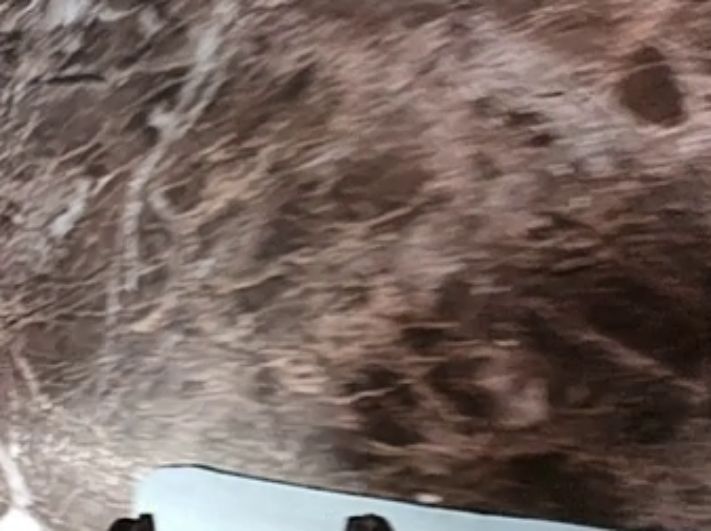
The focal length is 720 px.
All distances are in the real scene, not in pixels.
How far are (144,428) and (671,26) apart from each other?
14.3cm

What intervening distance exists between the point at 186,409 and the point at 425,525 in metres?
0.057

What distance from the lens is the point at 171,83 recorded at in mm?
152

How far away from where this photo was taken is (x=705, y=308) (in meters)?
0.137

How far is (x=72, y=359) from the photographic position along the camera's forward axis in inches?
6.21

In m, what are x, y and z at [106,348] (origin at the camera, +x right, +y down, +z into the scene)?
(-0.056, 0.020, 0.156)

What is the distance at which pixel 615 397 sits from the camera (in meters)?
0.141

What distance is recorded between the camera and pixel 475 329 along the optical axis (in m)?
0.144

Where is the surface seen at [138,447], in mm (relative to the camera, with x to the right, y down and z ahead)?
(-48, 42, 156)

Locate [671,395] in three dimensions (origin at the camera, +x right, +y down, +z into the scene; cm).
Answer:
(6.5, 2.7, 13.9)

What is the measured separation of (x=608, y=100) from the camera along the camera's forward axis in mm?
139

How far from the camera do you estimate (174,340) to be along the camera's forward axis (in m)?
0.154

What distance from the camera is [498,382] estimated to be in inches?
5.68

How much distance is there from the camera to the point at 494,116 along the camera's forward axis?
14.2 cm

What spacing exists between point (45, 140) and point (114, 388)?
6.1cm

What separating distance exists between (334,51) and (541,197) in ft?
0.171

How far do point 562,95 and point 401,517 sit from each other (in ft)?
0.303

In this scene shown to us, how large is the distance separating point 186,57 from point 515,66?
0.233 ft
